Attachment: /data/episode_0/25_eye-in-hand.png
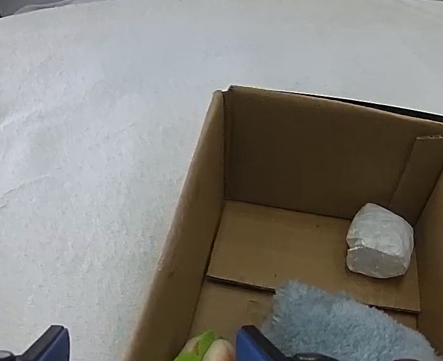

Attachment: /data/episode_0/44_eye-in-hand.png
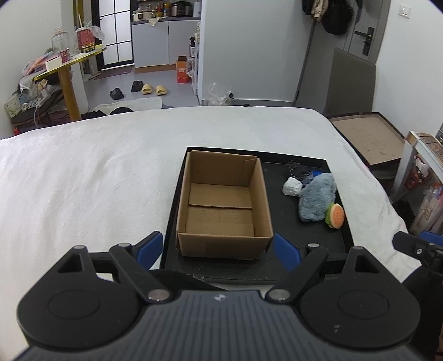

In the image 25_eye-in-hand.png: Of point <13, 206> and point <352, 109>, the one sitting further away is point <13, 206>.
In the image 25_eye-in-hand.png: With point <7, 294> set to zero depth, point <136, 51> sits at 9.0in.
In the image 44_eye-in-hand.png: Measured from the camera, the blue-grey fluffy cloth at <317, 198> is 16.5in away.
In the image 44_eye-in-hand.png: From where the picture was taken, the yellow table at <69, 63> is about 24.4in away.
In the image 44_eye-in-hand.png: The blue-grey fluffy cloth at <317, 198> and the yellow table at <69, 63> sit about 42.4in from each other.
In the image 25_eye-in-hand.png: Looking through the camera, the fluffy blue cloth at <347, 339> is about 6.7in away.
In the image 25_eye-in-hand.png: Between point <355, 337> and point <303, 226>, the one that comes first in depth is point <355, 337>.
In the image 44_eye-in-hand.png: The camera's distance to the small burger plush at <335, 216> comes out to 16.2in.
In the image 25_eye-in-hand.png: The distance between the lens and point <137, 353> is 6.1in.
